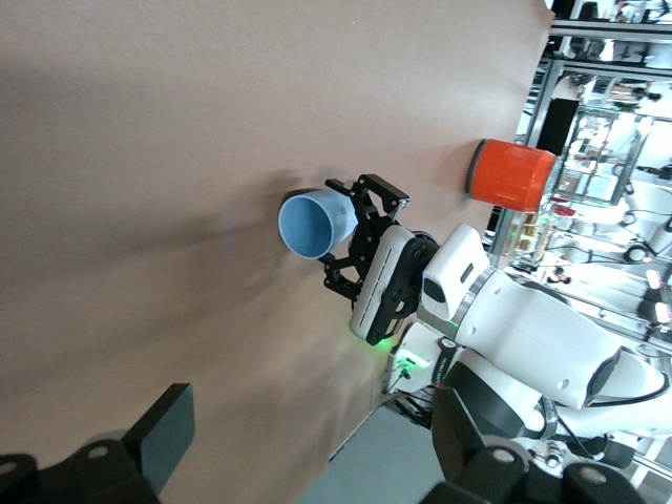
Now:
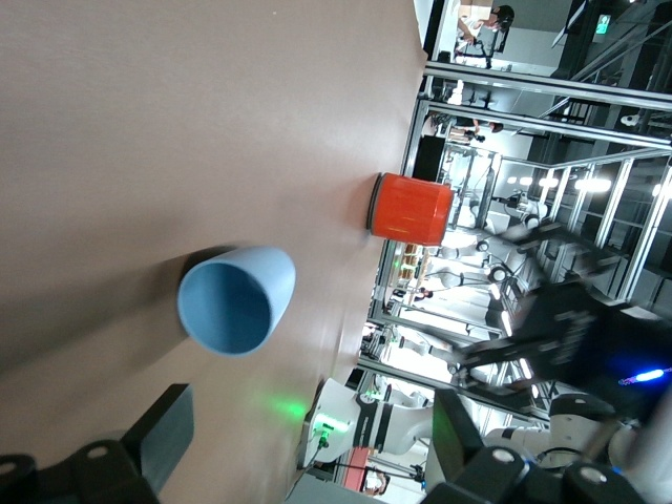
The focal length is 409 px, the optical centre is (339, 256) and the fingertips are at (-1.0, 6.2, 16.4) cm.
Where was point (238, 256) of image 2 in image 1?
[315, 195]
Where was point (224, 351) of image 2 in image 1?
[308, 254]
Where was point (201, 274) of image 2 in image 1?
[294, 205]
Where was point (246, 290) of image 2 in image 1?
[318, 217]
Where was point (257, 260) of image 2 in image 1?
[326, 198]
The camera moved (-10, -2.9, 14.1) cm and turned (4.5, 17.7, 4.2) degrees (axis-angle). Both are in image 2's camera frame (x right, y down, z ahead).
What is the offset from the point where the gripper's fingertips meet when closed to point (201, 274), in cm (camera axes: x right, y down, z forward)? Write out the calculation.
In image 1: (294, 205)
Lens distortion: small
Without the rotation = (294, 205) rotated by (-4.5, -17.7, -4.2) degrees = (155, 243)
Disparity in x = 155 - 201 = -46 px
Pixels from centre = 155 - 339 = -184 px
Depth = (focal length * move right - pixels from centre * move ahead) / disparity = (409 * (-10) - (-184) * 14.1) / (-46) = (-4090 - (-2594.4)) / (-46) = -1495.6 / (-46) = 32.5 cm
Right of the camera = (x - centre x) * depth / focal length = (201 - 339) * 32.5 / 409 = -11.0 cm
Down from the camera = (y - centre y) * depth / focal length = (274 - 256) * 32.5 / 409 = 1.4 cm
Offset = (right, down, depth) - fingertips = (-11.0, 1.4, 32.5) - (-1.0, 6.2, 16.4) = (-10.0, -4.8, 16.1) cm
Between the fingers? no
